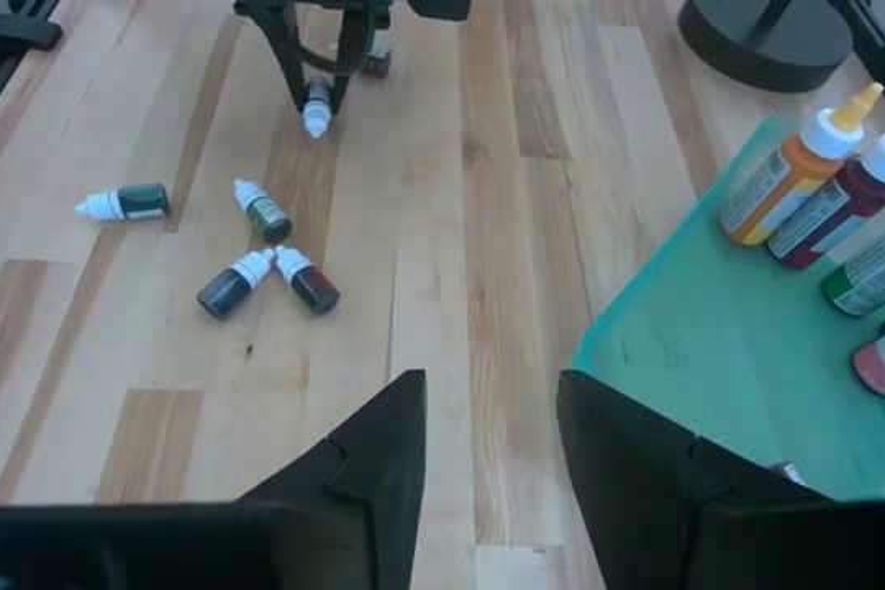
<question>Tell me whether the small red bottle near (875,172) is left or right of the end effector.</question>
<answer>right</answer>
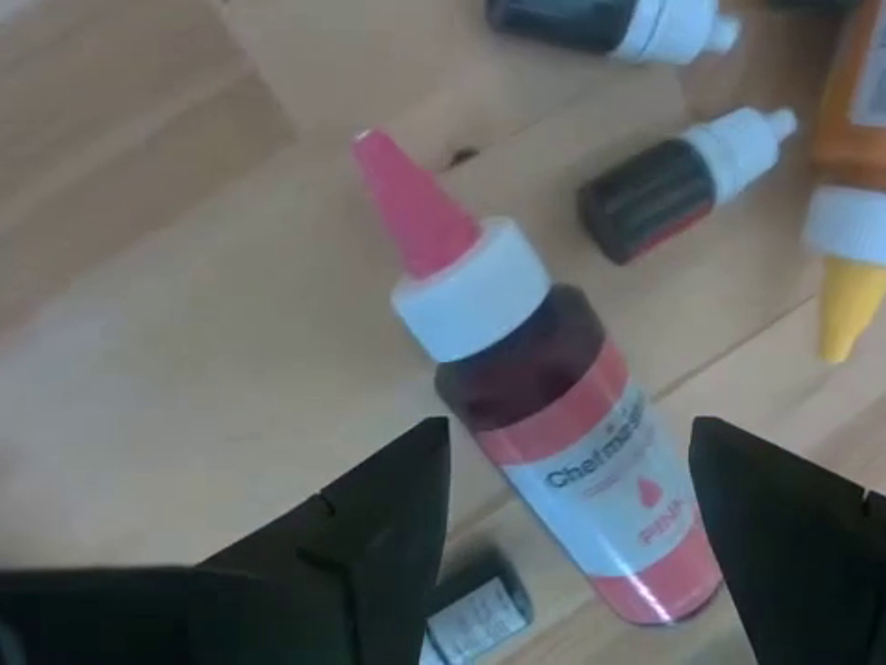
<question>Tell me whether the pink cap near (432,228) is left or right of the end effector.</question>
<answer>left</answer>
